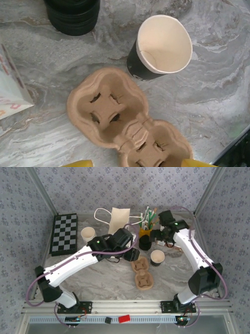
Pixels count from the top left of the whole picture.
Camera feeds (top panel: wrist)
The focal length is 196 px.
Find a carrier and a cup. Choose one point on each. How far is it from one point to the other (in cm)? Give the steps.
Carrier: pixel (129, 132), depth ≈ 28.5 cm
Cup: pixel (163, 48), depth ≈ 33.8 cm
Difference across the image ≈ 14.8 cm
Depth difference = 33.8 - 28.5 = 5.3 cm
Distance = √(difference across the image² + depth difference²) = √(14.8² + 5.3²) = 15.7 cm
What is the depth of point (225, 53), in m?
0.453
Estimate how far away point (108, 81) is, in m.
0.308
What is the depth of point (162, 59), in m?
0.356
